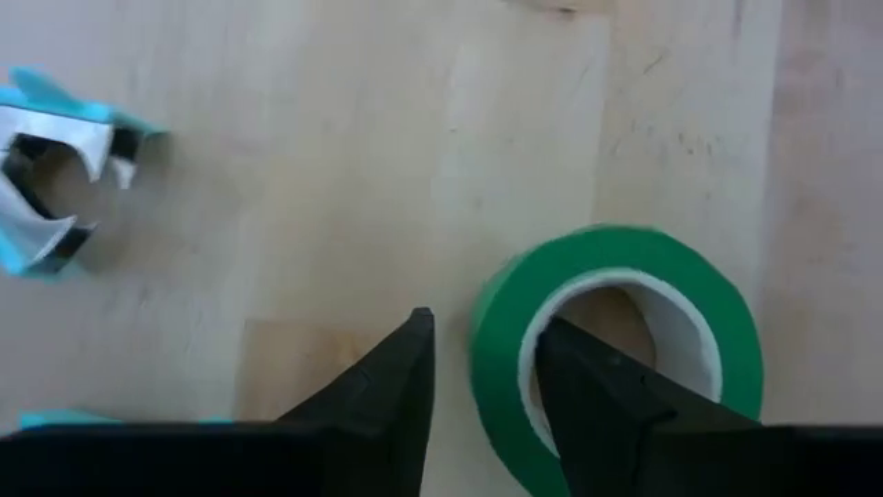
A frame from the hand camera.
[INFO] the green tape left-right relation to gripper: Right
[INFO] gripper tip distance to the teal staple remover: 12 cm
